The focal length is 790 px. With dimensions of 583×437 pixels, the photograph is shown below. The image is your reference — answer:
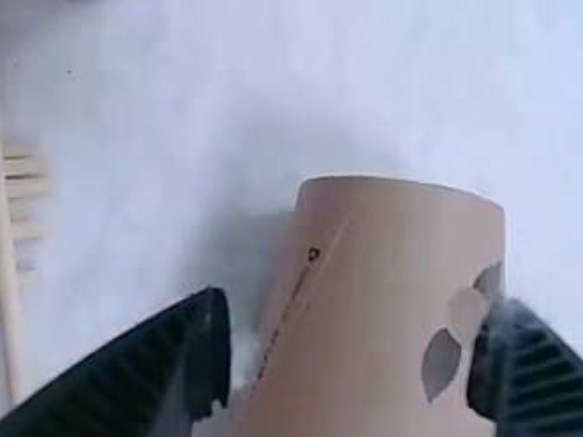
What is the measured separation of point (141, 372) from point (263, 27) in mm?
141

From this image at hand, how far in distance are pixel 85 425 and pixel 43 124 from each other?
0.133 metres

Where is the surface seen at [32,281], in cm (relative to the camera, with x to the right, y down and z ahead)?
(-7.0, 1.7, 21.4)

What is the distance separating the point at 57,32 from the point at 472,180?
131mm

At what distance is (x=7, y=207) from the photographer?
209 millimetres

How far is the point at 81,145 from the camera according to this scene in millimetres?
217

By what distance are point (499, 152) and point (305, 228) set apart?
9.7 centimetres

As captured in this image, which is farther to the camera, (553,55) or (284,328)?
(553,55)

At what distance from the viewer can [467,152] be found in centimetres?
24.6

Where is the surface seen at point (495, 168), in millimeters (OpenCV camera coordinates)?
(64, -16, 249)

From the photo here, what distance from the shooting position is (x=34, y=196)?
8.45 inches

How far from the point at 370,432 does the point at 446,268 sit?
0.119 feet

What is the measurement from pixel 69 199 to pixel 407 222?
0.100 meters

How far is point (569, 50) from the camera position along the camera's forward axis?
255 millimetres

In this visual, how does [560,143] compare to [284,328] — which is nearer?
[284,328]

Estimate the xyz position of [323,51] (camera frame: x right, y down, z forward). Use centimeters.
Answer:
(0.9, -4.9, 23.4)

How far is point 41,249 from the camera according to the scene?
0.215 metres

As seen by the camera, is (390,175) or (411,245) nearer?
(411,245)

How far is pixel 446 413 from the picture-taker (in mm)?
159

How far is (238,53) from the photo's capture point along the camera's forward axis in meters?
0.228

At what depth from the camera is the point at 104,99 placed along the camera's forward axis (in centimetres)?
21.9
